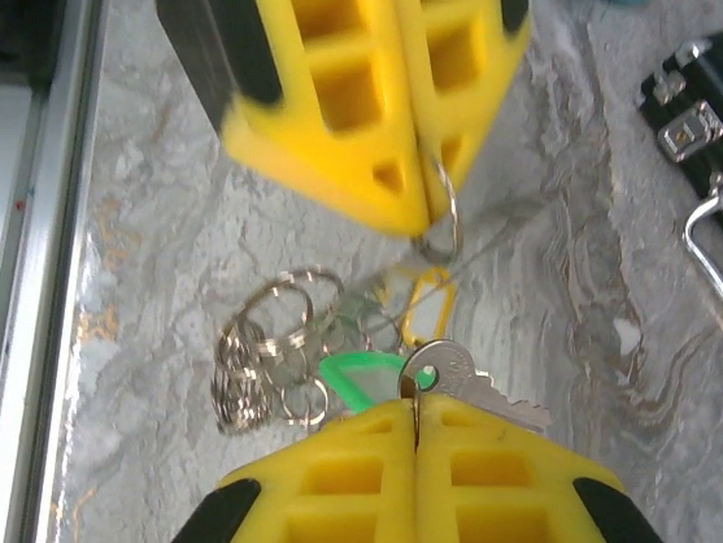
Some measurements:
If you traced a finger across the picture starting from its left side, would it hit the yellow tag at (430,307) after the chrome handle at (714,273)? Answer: No
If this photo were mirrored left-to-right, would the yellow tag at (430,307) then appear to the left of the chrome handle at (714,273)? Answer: No
